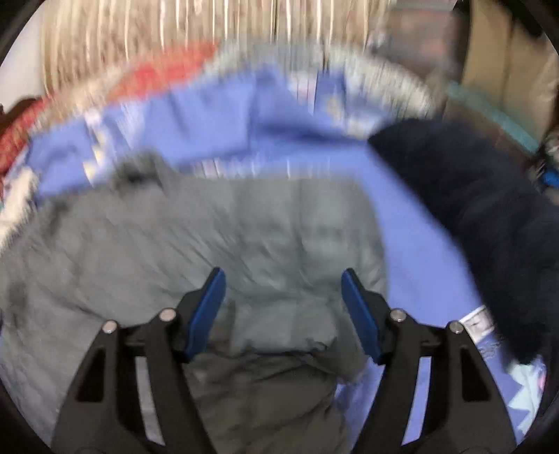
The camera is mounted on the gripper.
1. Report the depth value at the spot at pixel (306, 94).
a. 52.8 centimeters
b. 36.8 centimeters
b. 36.8 centimeters
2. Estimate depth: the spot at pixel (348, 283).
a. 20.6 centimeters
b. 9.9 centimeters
b. 9.9 centimeters
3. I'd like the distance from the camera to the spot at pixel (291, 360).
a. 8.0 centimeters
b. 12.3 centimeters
b. 12.3 centimeters
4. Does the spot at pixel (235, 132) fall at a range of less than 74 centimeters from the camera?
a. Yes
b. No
a. Yes
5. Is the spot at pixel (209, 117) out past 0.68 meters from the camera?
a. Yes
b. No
b. No
